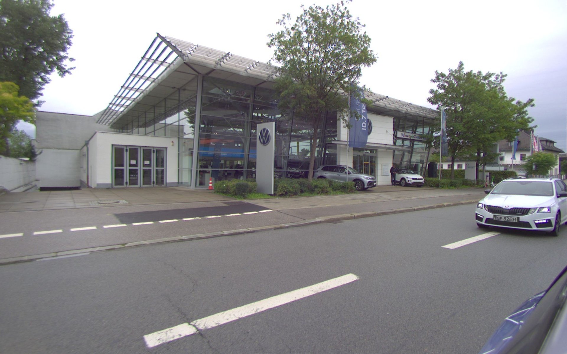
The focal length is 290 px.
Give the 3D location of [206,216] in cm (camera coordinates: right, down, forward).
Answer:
(-237, 133, 952)

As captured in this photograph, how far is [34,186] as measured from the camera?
32.2m

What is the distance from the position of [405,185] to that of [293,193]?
47.2 feet

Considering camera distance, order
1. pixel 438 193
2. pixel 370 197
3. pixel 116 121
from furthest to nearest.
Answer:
pixel 116 121, pixel 438 193, pixel 370 197

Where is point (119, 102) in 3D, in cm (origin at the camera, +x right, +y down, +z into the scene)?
(-1458, -621, 2674)

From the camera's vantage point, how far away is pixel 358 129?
740 inches

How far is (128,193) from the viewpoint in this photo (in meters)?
15.0

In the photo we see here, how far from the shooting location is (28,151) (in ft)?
107

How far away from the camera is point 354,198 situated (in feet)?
50.2

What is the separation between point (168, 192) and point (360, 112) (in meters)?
12.5

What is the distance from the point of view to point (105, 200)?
1204cm

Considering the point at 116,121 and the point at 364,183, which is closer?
the point at 364,183

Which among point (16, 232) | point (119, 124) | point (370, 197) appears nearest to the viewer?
point (16, 232)

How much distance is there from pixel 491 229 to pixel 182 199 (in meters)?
11.2

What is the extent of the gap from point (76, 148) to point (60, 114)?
14.7 ft

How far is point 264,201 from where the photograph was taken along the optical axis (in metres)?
12.9

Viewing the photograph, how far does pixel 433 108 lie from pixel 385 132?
18.9 ft

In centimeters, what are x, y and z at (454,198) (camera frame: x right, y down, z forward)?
(1017, 141, 1700)

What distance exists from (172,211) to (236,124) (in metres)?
34.5

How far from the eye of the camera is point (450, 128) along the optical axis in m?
30.5

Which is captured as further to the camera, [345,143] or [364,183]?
[345,143]

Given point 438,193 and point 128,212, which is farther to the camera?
point 438,193

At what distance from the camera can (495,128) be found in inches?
1171
